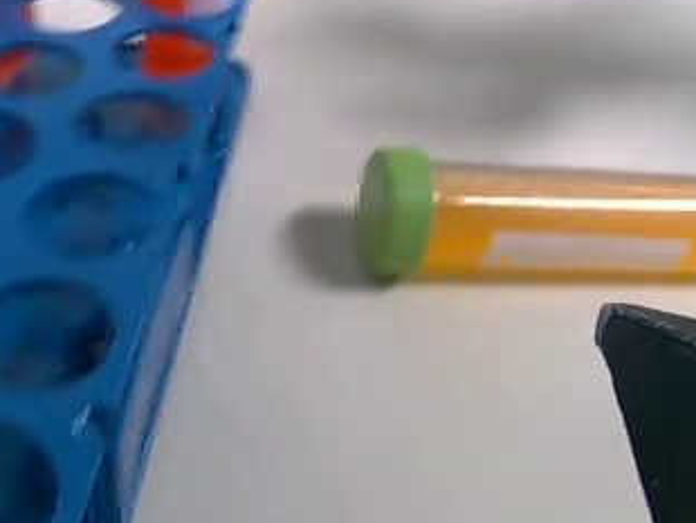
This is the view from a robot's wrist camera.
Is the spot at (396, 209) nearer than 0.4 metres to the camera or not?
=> Yep
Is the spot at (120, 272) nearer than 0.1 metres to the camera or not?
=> Nope
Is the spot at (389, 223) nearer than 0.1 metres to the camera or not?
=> Nope
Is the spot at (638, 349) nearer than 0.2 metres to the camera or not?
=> Yep
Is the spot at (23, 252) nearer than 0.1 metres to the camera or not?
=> Nope
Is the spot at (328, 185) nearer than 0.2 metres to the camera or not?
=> Nope
